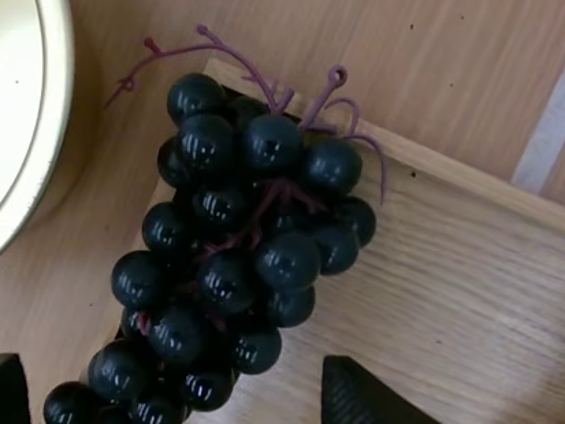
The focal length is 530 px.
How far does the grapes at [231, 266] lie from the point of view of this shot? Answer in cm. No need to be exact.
17 cm, roughly.
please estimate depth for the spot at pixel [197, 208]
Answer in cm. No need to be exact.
It's about 18 cm away.
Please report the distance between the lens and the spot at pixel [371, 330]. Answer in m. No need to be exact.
Roughly 0.22 m.
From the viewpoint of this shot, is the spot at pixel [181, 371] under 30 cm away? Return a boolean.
true
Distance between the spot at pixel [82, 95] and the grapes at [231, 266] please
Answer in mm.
Just about 104 mm.
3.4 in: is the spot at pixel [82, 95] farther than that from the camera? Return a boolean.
true
